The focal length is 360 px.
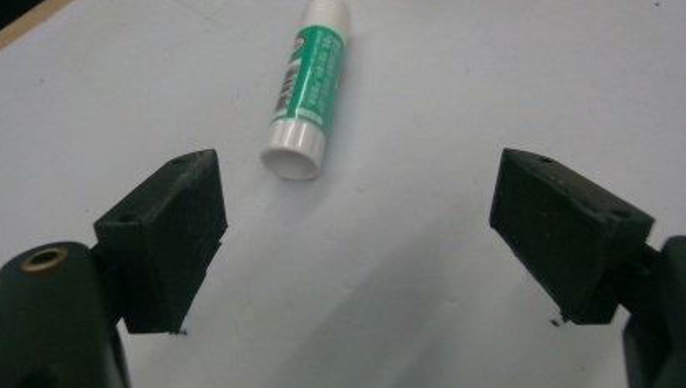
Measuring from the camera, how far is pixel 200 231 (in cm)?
8.8

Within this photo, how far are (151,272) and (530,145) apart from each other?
139 millimetres

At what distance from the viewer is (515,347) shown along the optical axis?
11.2cm

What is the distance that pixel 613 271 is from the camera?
70 millimetres

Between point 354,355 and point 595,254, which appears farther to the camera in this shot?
point 354,355

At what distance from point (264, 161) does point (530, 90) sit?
4.65 inches

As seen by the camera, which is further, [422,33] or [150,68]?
[150,68]

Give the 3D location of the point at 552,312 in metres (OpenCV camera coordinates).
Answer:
(0.066, 0.038, 0.114)

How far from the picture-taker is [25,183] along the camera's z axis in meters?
0.203

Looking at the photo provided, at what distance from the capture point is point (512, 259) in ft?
0.409

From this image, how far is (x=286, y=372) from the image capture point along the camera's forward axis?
0.404ft

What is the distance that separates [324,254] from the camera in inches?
5.55

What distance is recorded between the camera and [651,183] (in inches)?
4.97

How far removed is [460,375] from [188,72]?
214 millimetres

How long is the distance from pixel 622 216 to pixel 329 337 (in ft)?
0.307

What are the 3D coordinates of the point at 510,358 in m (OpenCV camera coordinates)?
(0.052, 0.051, 0.110)

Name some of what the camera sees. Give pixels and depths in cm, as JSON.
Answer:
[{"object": "glue stick", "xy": [308, 90], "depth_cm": 15.3}]

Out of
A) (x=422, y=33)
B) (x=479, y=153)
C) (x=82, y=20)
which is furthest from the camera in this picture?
(x=82, y=20)
